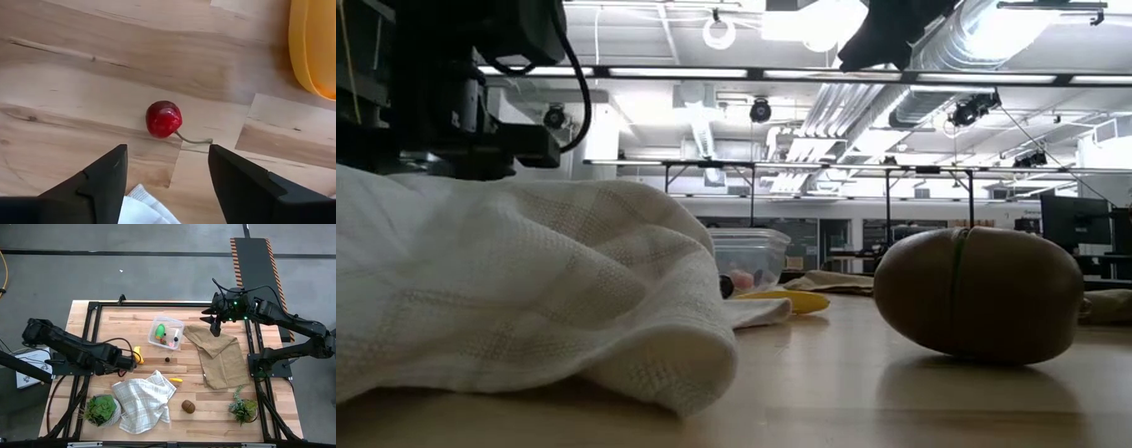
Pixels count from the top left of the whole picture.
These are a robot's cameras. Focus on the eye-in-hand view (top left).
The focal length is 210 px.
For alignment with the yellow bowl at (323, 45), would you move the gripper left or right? Right.
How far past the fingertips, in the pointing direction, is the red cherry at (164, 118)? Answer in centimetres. 3 cm.
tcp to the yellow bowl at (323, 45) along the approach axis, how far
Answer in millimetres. 20 mm.
